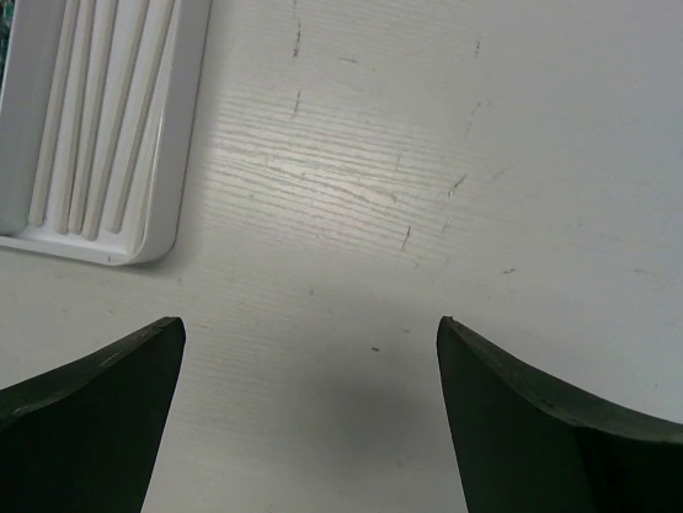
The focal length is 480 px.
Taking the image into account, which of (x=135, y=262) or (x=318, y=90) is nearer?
(x=135, y=262)

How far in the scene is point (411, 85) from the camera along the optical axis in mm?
290

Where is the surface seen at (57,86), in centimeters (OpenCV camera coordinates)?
(-17.3, -10.4, 29.1)

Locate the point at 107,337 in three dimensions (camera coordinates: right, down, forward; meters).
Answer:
(-0.148, 0.051, 0.297)

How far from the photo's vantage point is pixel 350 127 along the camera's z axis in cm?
29.1

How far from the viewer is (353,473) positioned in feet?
0.96

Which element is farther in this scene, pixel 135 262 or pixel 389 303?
pixel 389 303

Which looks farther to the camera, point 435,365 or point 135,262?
point 435,365

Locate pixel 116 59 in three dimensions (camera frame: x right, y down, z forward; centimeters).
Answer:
(-13.6, -11.9, 29.1)

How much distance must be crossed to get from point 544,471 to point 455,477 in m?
0.24

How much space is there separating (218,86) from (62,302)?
16.7 cm

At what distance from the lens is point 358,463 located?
0.29m

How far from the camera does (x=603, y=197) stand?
28.8 centimetres

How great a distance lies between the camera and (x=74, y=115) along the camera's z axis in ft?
0.95

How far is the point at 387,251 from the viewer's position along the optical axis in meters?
0.29

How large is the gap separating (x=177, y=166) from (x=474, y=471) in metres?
0.23

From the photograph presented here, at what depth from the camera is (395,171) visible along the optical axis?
291mm

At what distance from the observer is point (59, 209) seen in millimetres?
291

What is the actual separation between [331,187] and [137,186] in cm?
11.9

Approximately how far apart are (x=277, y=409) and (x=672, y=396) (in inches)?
9.41

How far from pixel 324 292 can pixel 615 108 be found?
0.662 feet
